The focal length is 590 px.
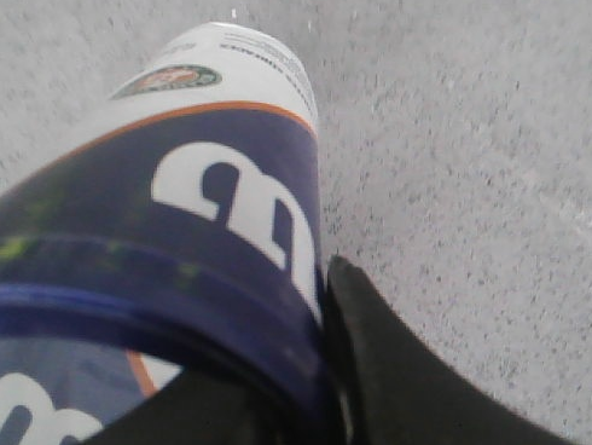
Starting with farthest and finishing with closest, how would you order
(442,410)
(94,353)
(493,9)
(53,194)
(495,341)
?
1. (493,9)
2. (495,341)
3. (94,353)
4. (53,194)
5. (442,410)

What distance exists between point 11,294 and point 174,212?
0.026m

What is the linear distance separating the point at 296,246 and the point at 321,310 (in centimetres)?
1.2

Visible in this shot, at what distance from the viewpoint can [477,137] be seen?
1.098 feet

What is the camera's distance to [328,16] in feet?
1.112

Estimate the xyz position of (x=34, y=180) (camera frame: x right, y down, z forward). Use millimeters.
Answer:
(-44, -7, 100)

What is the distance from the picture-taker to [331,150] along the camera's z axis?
0.327 meters

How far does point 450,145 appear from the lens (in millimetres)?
333

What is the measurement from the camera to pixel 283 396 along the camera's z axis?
0.083 meters

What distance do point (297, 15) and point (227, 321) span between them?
0.287 metres

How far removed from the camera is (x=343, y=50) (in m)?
0.336

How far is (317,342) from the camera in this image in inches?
3.77

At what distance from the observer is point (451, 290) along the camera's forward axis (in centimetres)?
32.1

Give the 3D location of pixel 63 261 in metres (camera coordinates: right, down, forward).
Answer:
(-0.031, 0.005, 0.080)

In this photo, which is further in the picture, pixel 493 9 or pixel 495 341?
pixel 493 9

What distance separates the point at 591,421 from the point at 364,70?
0.729ft

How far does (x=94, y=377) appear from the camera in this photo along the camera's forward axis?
0.441 ft

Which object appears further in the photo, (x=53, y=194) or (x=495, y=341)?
(x=495, y=341)

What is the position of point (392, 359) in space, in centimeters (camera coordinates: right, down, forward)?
(1.3, 1.9, 8.3)

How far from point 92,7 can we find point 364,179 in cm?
18.1

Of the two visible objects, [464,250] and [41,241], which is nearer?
[41,241]

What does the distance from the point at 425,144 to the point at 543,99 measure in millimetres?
77

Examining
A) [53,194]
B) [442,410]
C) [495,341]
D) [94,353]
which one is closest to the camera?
[442,410]
